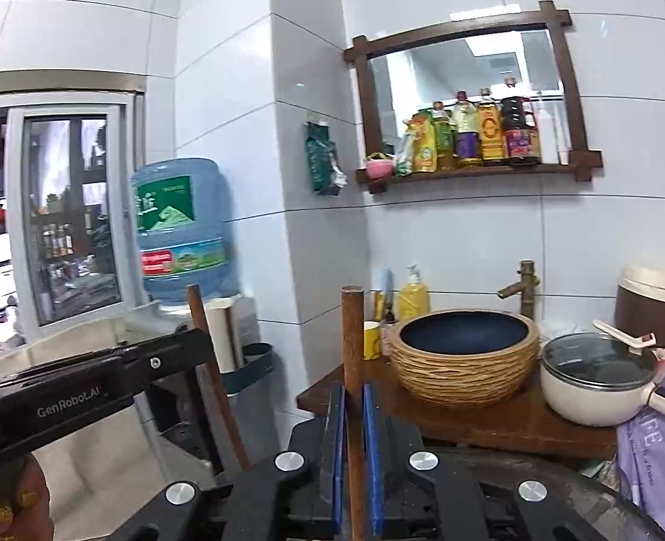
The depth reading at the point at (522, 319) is eighty-five centimetres.
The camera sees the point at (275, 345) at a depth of one hundred one centimetres.
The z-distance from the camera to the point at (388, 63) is one hundred nine centimetres.
